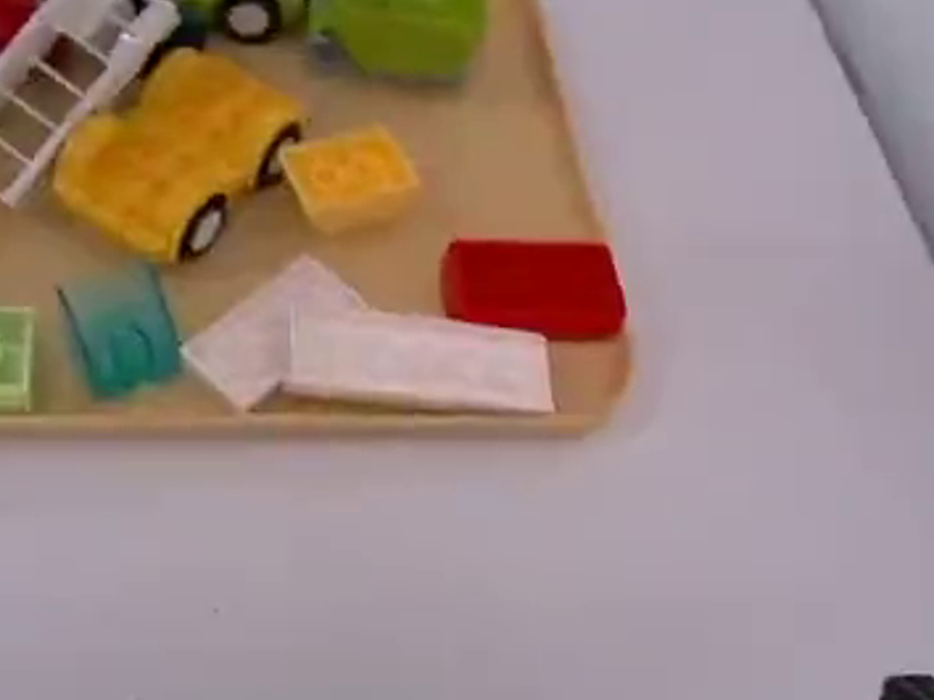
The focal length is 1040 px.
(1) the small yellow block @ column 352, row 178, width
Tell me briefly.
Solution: Somewhere near 4.8 centimeters.
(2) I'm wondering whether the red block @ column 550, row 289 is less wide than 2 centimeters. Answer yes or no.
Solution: No.
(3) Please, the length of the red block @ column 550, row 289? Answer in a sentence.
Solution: That's around 6.8 centimeters.
